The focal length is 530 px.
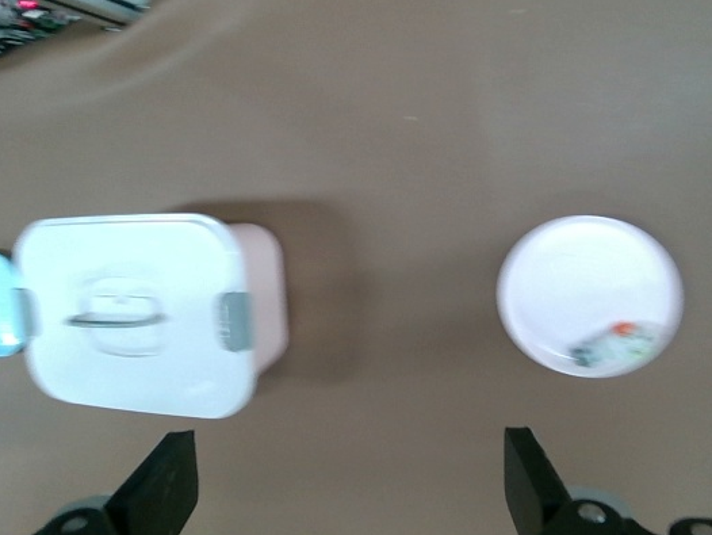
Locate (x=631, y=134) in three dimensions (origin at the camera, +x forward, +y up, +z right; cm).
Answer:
(54.4, 14.4, 29.8)

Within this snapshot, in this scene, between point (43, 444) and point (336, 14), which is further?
point (43, 444)

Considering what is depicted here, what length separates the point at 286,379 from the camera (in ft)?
2.470

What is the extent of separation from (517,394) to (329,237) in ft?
1.014

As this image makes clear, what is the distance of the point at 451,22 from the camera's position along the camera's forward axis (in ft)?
1.944

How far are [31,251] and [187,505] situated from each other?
639 mm

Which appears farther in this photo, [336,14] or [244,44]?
[244,44]

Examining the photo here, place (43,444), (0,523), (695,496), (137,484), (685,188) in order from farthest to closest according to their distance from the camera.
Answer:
(0,523)
(43,444)
(695,496)
(685,188)
(137,484)

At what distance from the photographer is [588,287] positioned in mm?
583

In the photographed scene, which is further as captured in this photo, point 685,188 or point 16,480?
point 16,480

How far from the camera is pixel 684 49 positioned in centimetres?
51.3

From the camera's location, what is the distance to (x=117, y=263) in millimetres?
627

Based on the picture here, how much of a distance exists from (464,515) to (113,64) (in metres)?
0.802

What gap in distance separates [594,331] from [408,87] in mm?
361

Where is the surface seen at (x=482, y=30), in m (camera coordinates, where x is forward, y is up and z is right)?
(0.581, 0.271, 0.145)

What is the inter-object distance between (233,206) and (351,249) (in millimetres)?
184

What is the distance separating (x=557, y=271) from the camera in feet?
1.943

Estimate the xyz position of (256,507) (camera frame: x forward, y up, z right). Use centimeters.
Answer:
(81.0, -36.2, -14.9)

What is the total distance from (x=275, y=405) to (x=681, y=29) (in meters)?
0.683

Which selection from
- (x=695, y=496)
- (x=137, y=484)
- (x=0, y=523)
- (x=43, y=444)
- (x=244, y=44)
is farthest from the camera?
(x=0, y=523)

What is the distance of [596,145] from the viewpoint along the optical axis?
0.559m

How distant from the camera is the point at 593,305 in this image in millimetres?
584

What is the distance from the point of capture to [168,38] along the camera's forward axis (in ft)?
2.395
